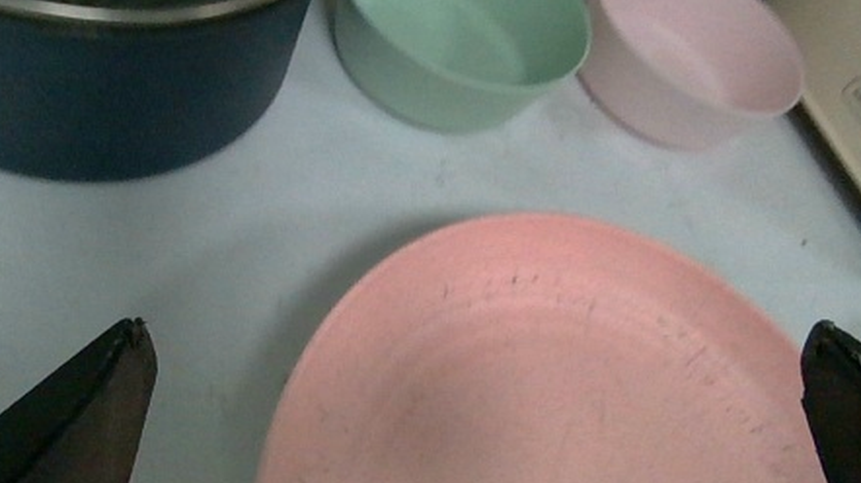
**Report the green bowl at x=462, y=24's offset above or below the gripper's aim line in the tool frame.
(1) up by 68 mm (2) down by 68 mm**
(2) down by 68 mm

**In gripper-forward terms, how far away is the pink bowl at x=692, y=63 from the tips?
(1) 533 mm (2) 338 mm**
(2) 338 mm

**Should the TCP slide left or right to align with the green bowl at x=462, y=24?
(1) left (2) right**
(2) right

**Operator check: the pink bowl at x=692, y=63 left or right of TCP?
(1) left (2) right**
(2) right

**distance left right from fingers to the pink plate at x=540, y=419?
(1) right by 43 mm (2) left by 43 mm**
(1) right by 43 mm

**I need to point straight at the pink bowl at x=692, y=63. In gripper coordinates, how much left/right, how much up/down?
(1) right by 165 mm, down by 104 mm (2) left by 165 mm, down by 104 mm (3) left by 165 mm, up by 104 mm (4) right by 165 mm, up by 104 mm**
(1) right by 165 mm, down by 104 mm

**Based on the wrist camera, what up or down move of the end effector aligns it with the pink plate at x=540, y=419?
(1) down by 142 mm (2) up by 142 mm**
(1) down by 142 mm

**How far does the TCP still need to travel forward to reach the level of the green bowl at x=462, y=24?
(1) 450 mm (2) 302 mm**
(2) 302 mm

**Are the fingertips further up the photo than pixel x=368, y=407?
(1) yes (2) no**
(1) yes

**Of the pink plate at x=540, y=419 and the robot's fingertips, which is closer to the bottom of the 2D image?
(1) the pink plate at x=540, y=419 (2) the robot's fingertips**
(1) the pink plate at x=540, y=419

